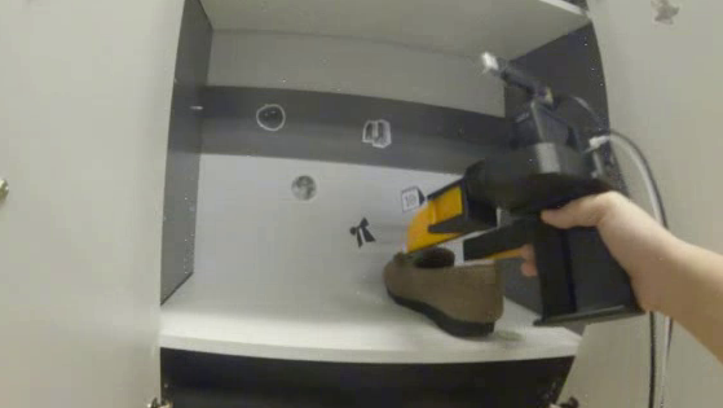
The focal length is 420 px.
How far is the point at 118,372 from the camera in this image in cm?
24.0

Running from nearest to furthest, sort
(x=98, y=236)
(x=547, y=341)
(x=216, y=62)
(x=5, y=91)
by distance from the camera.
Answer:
1. (x=5, y=91)
2. (x=98, y=236)
3. (x=547, y=341)
4. (x=216, y=62)

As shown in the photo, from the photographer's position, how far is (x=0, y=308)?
0.110 m

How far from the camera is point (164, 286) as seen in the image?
1.379 feet

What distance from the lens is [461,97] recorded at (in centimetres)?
69.6

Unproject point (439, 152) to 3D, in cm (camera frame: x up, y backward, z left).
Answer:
(9.9, -69.4, -13.5)

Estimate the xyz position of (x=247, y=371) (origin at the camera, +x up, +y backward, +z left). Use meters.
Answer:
(-0.313, -0.609, 0.175)

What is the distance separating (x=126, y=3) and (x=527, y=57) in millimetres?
607

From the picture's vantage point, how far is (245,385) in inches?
23.27

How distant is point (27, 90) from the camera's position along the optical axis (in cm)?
12.4

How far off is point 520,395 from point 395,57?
2.067ft

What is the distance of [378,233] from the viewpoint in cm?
67.0

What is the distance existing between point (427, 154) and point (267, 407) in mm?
522

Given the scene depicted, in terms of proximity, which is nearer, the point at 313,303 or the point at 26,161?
the point at 26,161

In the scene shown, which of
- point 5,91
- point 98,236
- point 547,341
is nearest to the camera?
point 5,91

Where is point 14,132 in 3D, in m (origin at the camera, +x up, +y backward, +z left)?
(0.037, -0.119, 0.133)

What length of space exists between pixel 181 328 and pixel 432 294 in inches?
11.41

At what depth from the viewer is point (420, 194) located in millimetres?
681

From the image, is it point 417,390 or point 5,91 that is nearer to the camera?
point 5,91

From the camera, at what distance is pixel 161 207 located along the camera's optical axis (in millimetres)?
346

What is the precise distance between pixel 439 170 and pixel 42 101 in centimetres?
62.0

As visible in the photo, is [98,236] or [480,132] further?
[480,132]

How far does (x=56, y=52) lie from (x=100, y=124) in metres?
0.069
